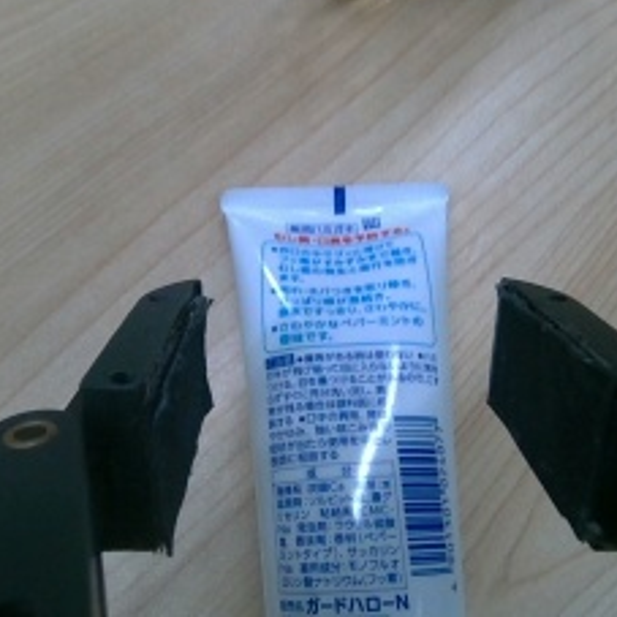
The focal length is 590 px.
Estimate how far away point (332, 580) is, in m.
0.114
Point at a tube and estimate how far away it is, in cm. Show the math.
Location: (343, 373)
Opposite edges: (251, 406), (446, 398)
Size in pixels = sqrt((446 - 251)^2 + (406 - 398)^2) = 195 px
True size: about 4.5 cm
Depth = focal length * true size / size in pixels = 590 * 4.5 / 195 = 13.6 cm
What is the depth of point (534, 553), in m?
0.145
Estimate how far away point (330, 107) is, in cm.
17.8
